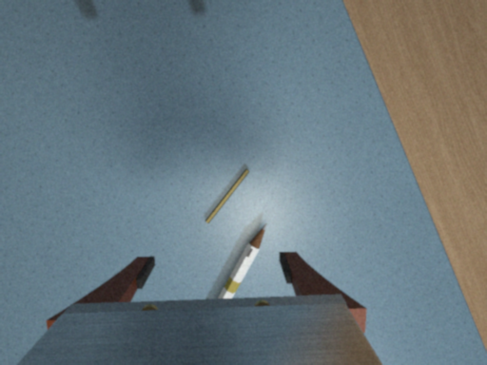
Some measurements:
in gripper frame, up/down to the pencil?
A correction of 46 mm down.

Which way should I jog the tool to line it up with the pencil, left or right?
From what I can see, right.

Does point [267, 215] lie on the left-hand or right-hand side of the gripper?
Looks like right.

Is 61 mm more than the distance from the fingertips to point [265, 170]?
No.

If the end effector should aim straight at point [17, 357], what in-plane move is needed?
Slide 176 mm left and 130 mm down.

State the distance between the gripper fingertips and the driver bit.
roughly 93 mm

How far does the hand need to go straight ahead to be even with the pencil?
Still 85 mm.

